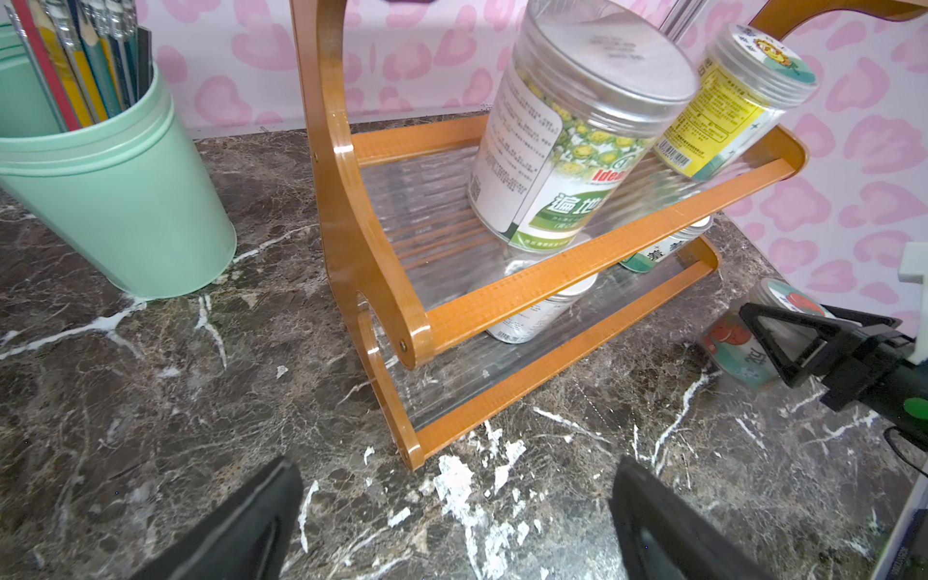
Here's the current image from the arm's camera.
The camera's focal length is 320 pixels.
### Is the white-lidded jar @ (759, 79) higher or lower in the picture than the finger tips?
higher

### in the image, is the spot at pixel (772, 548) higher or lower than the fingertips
lower

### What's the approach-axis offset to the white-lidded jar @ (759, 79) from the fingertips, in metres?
about 0.211 metres

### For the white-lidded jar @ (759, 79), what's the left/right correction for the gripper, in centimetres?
right 22.2 centimetres

